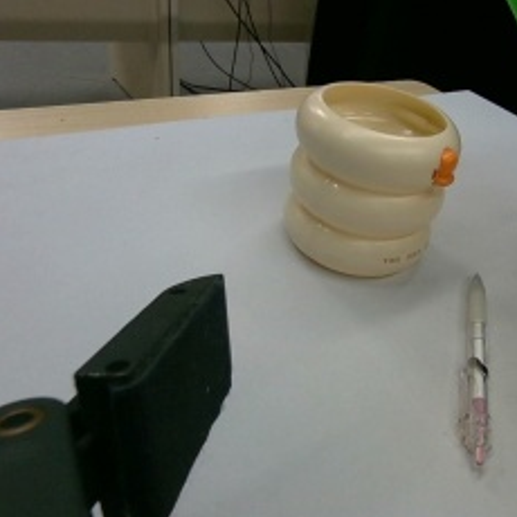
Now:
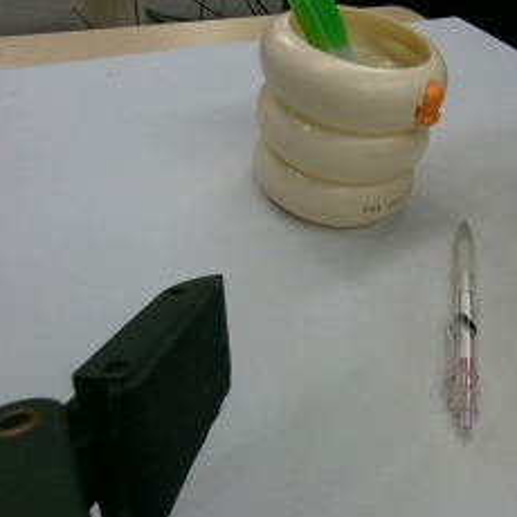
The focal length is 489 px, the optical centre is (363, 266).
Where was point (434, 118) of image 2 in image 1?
[449, 179]
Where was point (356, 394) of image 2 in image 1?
[375, 428]
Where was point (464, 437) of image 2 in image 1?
[477, 472]
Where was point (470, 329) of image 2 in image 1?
[483, 372]
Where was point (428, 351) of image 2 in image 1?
[442, 392]
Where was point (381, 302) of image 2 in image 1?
[398, 345]
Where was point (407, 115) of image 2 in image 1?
[425, 177]
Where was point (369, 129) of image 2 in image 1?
[391, 188]
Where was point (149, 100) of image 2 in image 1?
[191, 160]
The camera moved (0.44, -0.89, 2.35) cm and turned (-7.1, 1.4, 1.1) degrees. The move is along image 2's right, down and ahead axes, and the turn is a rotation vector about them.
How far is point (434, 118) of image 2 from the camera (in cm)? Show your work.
In image 1: (449, 179)
Lens distortion: small
Without the rotation = (449, 179) rotated by (7.1, -1.4, -1.1) degrees = (437, 114)
Parallax in y = 114 − 118 = -4 px, too small to triangulate
Estimated depth ≈ 25.0 cm
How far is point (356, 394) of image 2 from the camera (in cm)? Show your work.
In image 1: (375, 428)
Lens distortion: small
Without the rotation = (375, 428) rotated by (7.1, -1.4, -1.1) degrees = (365, 363)
Parallax in y = 363 − 394 = -31 px
Pixels from centre = 363 − 266 = 97 px
Depth = (focal length × move down − pixels from centre × move ahead) ÷ parallax = (489 × (-0.89) − 97 × 2.35) ÷ (-31) = (-435.21 − 227.95) ÷ (-31) = -663.16 ÷ (-31) = 21.4 cm
